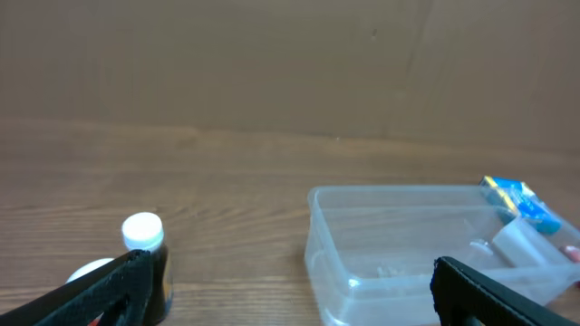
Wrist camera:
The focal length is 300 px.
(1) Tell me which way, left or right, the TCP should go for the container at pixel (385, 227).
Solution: Right.
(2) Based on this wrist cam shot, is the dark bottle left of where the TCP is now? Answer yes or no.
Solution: Yes.
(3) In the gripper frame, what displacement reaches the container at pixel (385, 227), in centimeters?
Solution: 12.7 centimetres to the right; 17.8 centimetres down; 24.5 centimetres forward.
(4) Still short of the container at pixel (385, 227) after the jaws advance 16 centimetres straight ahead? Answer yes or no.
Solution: Yes.
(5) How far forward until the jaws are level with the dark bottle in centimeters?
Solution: 11.6 centimetres.
